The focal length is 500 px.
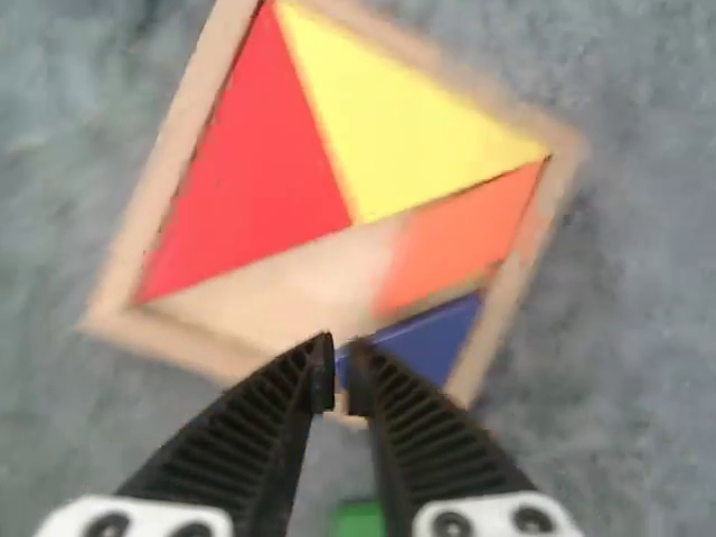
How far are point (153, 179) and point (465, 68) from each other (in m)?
0.103

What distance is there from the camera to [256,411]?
100 mm

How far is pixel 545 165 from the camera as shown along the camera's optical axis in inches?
6.71

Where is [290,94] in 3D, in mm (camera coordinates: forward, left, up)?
(149, 23, 52)

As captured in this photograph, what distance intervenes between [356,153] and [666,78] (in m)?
0.117

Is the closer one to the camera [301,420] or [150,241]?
[301,420]

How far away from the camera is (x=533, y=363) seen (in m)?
0.185

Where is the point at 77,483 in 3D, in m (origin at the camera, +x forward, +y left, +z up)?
(0.162, 0.093, -0.069)

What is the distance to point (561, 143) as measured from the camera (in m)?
0.171

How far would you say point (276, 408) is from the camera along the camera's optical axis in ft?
0.340

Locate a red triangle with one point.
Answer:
(258, 178)

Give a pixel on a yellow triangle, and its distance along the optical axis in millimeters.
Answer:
[391,133], 158 millimeters

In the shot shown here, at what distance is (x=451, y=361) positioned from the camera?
17.2cm

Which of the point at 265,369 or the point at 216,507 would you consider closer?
the point at 216,507

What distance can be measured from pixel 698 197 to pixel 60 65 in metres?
0.218

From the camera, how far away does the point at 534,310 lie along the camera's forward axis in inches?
7.17

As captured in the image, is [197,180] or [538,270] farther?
[538,270]

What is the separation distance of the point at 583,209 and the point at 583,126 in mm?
29

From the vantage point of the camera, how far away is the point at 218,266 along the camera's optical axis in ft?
0.504
